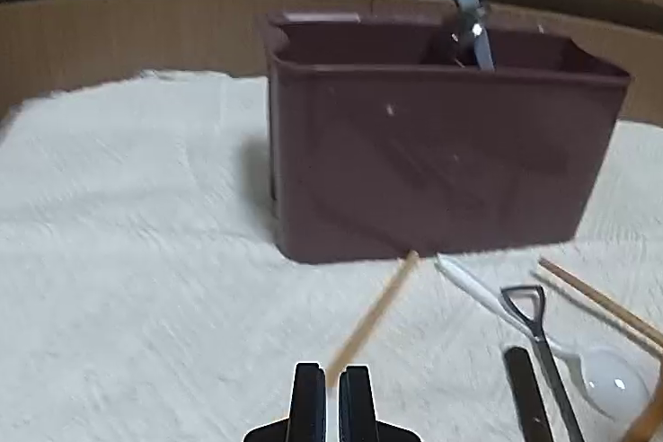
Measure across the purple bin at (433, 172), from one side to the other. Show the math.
Actual size ≈ 12.9 cm
Opposite edges: (441, 21), (459, 255)
Apparent size = sqrt((459 - 441)^2 + (255 - 21)^2) = 235 px
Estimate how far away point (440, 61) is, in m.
0.29
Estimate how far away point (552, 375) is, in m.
0.23
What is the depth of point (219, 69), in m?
0.41
